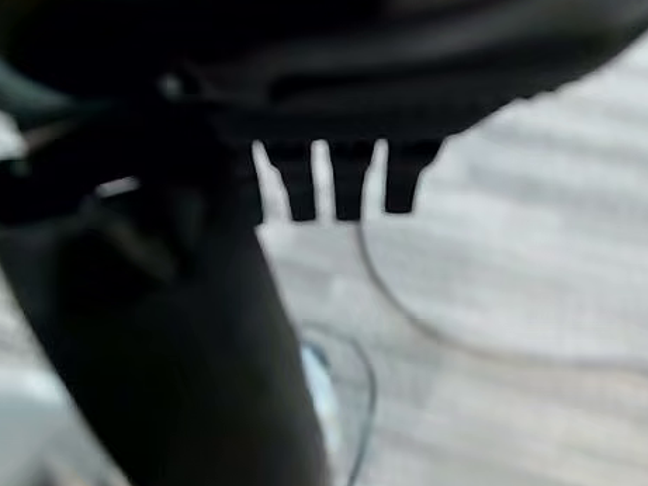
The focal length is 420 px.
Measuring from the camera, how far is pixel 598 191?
1.906 feet

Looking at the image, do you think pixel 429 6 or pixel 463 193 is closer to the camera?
pixel 429 6

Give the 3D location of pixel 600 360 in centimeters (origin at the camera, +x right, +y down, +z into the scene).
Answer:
(37.4, 15.7, 56.4)

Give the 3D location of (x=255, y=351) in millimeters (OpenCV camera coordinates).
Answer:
(-13, 21, 83)

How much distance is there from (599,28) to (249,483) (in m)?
0.10

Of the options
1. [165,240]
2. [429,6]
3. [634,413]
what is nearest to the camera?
[429,6]

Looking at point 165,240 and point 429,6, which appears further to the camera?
point 165,240

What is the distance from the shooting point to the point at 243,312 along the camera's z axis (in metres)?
0.08

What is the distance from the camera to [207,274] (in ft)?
0.24

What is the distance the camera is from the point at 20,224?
63 millimetres

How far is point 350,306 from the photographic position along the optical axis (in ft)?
2.05

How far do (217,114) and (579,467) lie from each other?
685 millimetres

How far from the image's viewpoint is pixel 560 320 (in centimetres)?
57.6

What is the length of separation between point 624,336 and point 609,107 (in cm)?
32.4

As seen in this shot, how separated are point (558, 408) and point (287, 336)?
61.1cm

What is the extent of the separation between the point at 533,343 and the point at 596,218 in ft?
0.65

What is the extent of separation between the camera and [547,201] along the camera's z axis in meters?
0.59

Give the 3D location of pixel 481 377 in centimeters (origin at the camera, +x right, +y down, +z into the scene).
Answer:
(21.9, 18.4, 58.7)

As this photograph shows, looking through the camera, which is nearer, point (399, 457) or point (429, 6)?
point (429, 6)

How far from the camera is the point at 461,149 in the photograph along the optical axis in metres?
0.61

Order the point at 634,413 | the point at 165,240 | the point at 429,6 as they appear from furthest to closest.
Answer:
the point at 634,413, the point at 165,240, the point at 429,6

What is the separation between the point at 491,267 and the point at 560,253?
0.10m

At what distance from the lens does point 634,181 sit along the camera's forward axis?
0.57 meters
